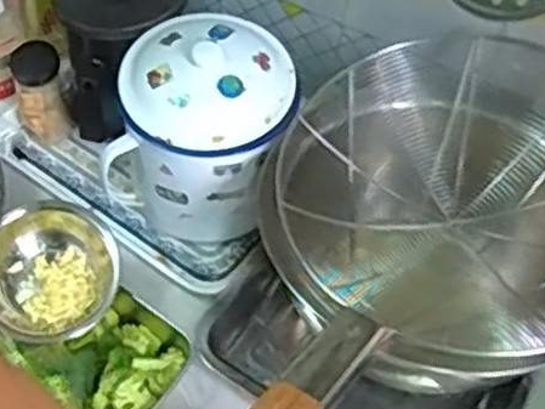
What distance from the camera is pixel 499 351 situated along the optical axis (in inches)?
25.90

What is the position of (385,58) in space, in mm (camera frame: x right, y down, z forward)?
(99, -132, 779)

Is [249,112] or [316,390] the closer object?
[316,390]

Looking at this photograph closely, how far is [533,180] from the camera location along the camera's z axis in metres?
0.769

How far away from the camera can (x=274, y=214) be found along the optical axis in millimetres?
729

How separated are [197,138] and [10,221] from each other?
0.194 meters

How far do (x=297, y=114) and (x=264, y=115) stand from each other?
0.106ft

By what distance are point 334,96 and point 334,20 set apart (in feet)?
0.407

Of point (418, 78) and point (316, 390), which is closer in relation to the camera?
point (316, 390)

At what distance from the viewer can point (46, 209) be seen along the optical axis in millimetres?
768

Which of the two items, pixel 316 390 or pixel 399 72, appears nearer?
pixel 316 390

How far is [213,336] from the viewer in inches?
30.91

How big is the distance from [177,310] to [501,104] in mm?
348

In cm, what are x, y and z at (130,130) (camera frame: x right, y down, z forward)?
(-13.2, -6.9, 77.2)

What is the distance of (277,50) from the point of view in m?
0.792

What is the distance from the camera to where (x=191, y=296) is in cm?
81.6

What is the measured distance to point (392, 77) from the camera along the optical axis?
0.787 meters

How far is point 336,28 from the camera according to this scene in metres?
0.878

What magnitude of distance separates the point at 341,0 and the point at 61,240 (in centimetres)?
36.5

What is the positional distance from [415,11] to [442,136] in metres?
0.124

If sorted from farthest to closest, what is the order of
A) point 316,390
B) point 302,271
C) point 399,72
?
point 399,72 → point 302,271 → point 316,390

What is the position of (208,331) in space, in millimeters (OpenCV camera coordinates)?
(-59, 113, 760)

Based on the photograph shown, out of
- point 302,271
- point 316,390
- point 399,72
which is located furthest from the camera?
point 399,72
